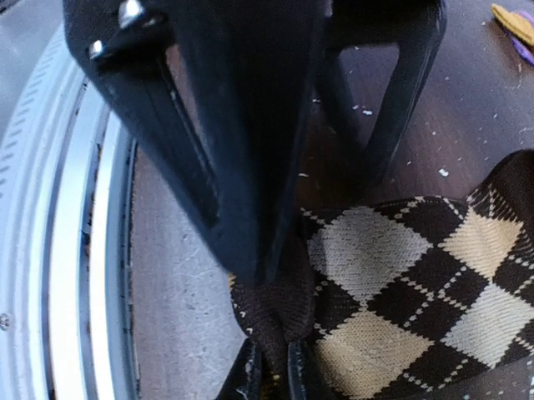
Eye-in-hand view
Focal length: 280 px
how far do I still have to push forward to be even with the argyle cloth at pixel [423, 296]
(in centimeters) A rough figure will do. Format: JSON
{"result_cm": 1}

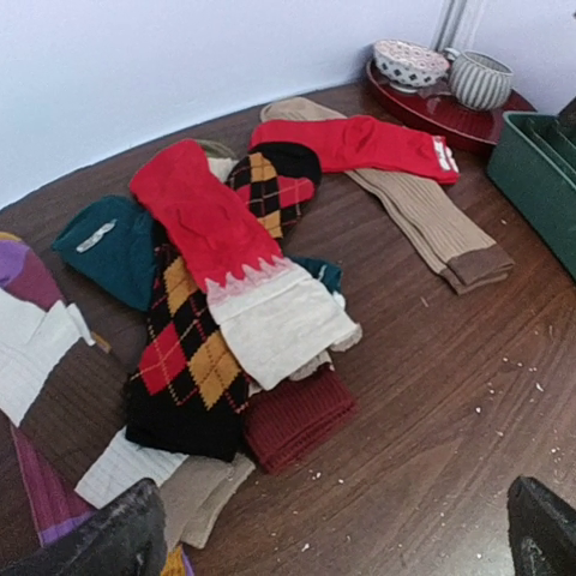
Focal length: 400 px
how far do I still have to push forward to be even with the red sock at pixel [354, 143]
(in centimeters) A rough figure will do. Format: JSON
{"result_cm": 38}

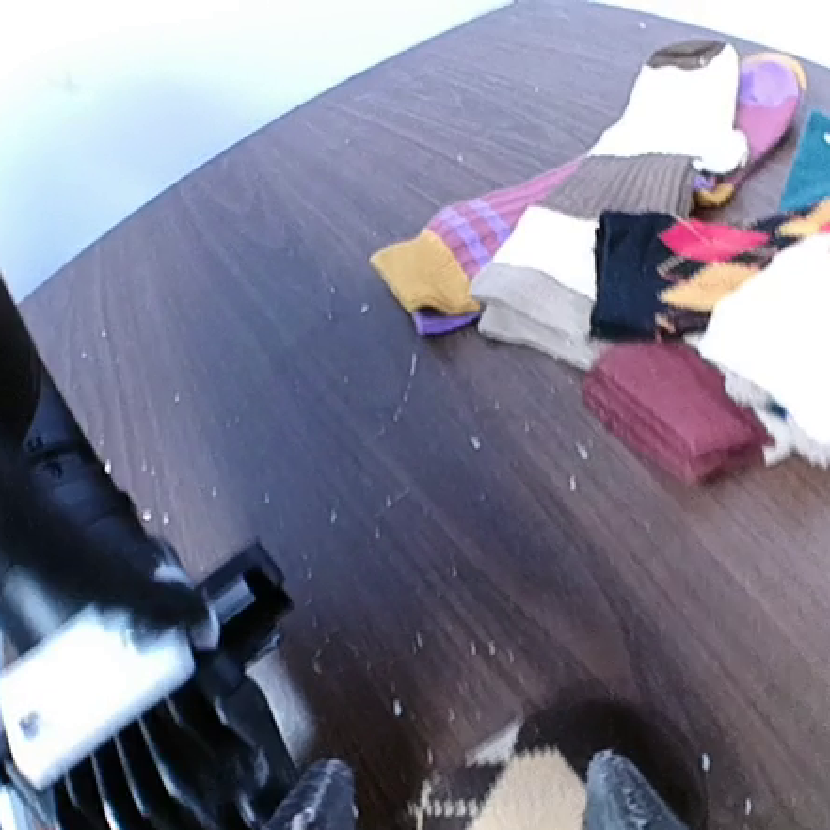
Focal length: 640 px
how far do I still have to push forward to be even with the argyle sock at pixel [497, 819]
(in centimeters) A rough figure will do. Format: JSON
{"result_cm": 4}

